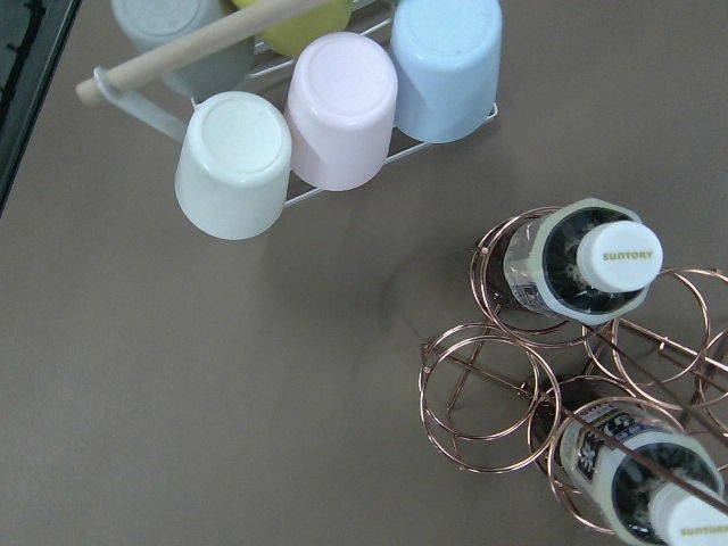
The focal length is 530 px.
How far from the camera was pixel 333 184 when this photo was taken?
0.332m

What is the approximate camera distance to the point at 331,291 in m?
0.463

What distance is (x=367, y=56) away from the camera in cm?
28.9

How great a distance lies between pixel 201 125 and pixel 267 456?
0.310m

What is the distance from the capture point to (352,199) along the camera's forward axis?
45.9cm

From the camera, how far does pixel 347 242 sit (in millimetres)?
460

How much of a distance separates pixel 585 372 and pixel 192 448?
0.351m

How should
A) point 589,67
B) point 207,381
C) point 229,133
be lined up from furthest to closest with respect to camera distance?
point 207,381, point 589,67, point 229,133

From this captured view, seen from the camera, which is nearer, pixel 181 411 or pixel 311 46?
pixel 311 46

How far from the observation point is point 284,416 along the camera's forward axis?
1.546 feet

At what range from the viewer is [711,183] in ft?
1.411

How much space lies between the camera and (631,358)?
43.8 centimetres

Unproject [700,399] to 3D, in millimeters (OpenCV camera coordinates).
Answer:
(278, 103, 438)

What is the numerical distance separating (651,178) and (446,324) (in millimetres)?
207

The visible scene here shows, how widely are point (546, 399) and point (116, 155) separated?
1.413ft

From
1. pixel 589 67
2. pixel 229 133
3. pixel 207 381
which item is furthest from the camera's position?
pixel 207 381

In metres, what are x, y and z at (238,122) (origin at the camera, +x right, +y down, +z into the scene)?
(-0.067, -0.082, 0.282)

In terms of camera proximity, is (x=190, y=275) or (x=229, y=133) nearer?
(x=229, y=133)

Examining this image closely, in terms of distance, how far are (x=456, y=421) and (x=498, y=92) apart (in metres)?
0.281

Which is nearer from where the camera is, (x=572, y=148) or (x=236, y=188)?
(x=236, y=188)

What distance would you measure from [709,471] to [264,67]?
0.427 m

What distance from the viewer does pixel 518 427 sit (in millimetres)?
442

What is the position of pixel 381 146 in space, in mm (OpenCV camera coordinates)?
(10, -78, 319)
